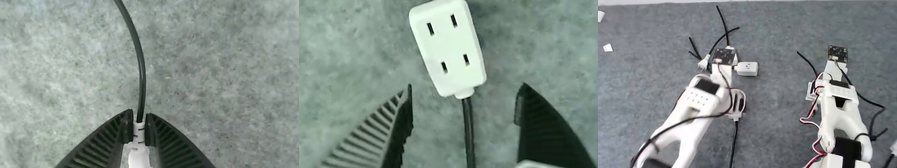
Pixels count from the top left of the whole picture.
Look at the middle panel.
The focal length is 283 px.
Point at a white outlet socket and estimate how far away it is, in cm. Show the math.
Pixel: (446, 47)
Opposite edges: (434, 0), (465, 90)
Size in pixels = √((465 − 434)² + (90 − 0)²) = 95 px
True size ≈ 5.0 cm
Depth = focal length × true size / size in pixels = 283 × 5.0 / 95 = 14.9 cm
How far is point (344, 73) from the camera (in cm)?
16.2
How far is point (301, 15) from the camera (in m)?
0.154
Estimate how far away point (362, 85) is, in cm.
16.4
